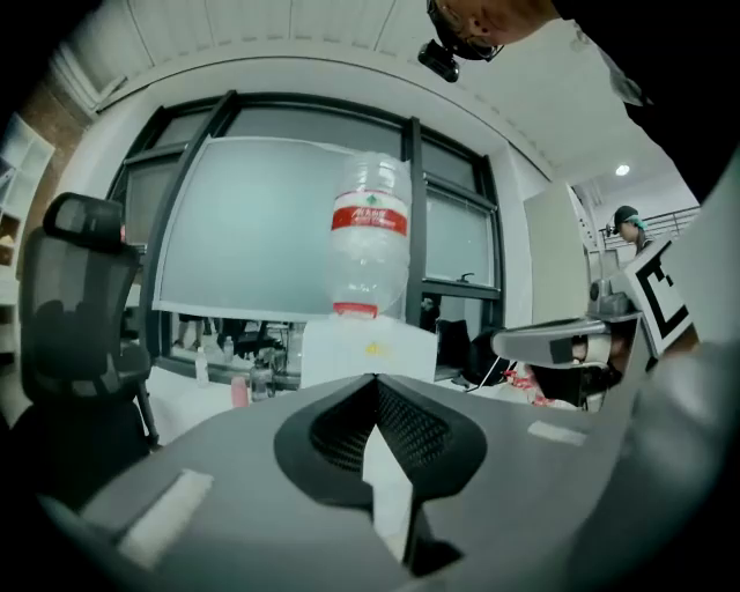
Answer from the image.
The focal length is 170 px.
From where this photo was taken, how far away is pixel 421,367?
about 14.2 inches

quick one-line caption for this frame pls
A fisheye gripper-camera view of an indoor room with windows, an office chair, people and a large upside-down clear bottle on a white water dispenser.

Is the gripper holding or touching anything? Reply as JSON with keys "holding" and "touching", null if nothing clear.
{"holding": null, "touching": null}

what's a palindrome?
A palindrome is a word or phrase that reads the same forwards and backwards, like "level".

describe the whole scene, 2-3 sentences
The view is a wide fisheye shot of a room with pale walls and dark-framed windows, with dark gripper jaws at the bottom centre. A black mesh office chair is on the left, and a big clear bottle with a red and white label stands upside down in the middle. A person leans in at the top right, another person in a dark cap is further back on the right, and a black and white marker board is near the right edge.

